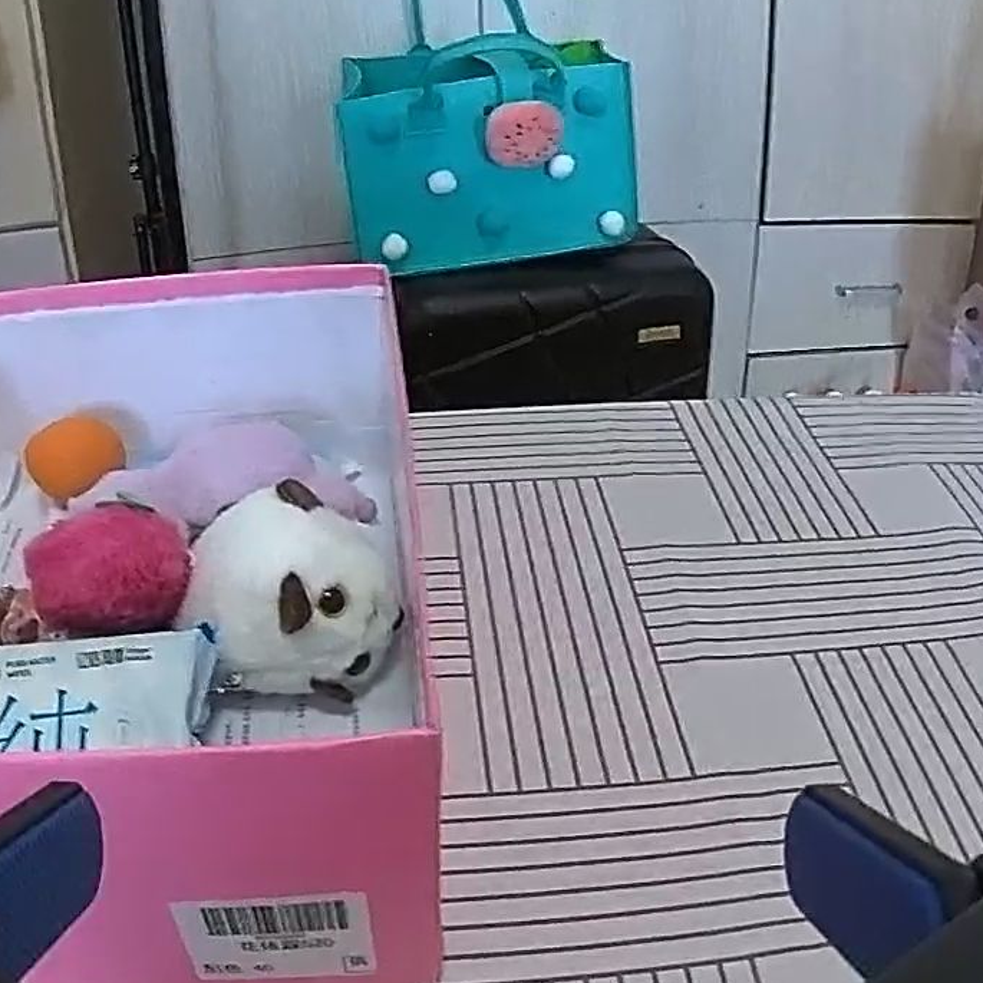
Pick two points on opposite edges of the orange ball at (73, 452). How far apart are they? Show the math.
Physical size ≈ 4.2 cm
Edges: (33, 478), (114, 426)
Size in pixels = sqrt((114 - 33)^2 + (478 - 426)^2) = 96 px
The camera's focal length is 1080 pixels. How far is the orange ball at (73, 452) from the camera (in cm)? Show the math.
Distance = focal length * physical size / size in pixels = 1080 * 4.2 / 96 = 47.2 cm
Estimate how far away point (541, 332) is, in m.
1.054
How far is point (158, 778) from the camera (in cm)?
22.4
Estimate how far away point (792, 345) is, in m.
1.361
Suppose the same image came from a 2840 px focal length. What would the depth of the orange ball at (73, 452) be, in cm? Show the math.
Distance = focal length * physical size / size in pixels = 2840 * 4.2 / 96 = 124.2 cm
